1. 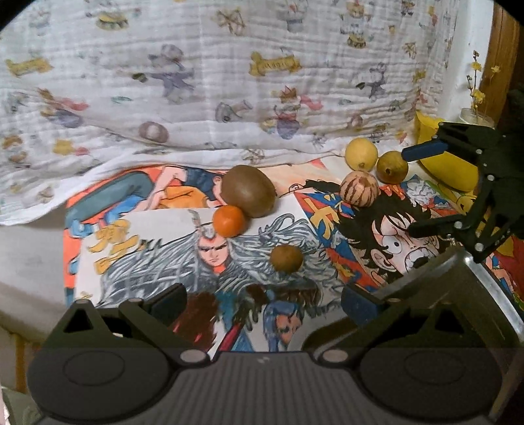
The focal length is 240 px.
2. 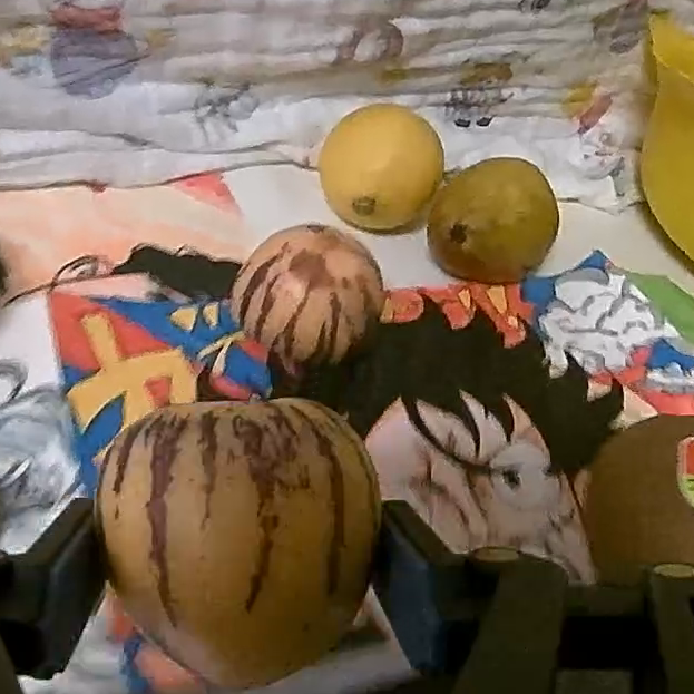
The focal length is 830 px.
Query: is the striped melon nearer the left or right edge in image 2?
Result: Left
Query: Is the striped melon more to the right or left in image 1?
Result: Right
